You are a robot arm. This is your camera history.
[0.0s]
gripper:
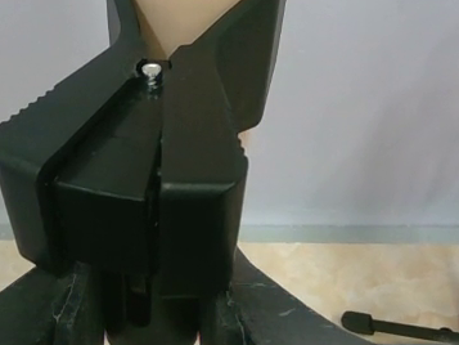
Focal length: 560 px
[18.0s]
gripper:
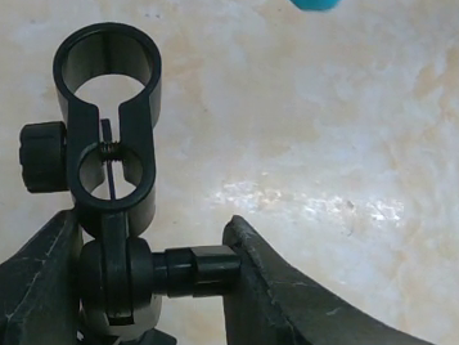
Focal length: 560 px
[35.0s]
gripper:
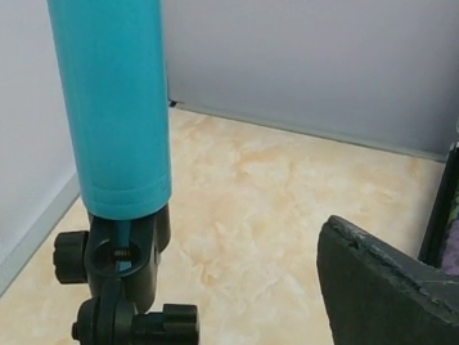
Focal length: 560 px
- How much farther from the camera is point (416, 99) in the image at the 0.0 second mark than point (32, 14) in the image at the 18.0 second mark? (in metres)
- 0.079 m
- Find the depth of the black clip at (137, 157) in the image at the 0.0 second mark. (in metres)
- Approx. 0.087 m
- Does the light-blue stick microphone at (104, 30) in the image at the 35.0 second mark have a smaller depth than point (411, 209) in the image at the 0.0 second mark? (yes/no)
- Yes
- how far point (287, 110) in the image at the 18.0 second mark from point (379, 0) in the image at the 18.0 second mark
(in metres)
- Approx. 0.112 m
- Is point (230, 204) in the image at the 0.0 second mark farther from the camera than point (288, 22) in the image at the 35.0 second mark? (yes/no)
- No
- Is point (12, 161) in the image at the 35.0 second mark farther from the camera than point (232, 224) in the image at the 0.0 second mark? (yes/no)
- Yes
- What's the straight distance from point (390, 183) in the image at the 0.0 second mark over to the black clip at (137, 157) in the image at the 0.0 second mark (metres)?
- Approx. 0.425 m
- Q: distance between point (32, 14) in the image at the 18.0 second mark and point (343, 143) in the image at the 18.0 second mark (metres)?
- Approx. 0.217 m
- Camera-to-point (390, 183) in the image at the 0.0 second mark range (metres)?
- Approx. 0.485 m
